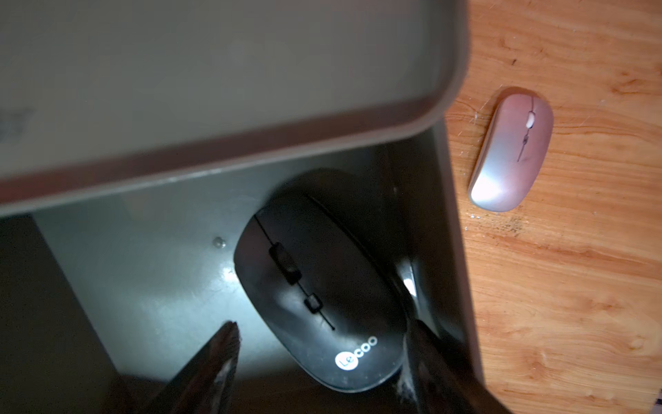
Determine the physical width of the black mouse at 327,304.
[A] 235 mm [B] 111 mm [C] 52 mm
C

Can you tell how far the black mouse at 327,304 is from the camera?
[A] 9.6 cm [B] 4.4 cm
A

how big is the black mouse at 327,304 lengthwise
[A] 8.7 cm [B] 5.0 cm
A

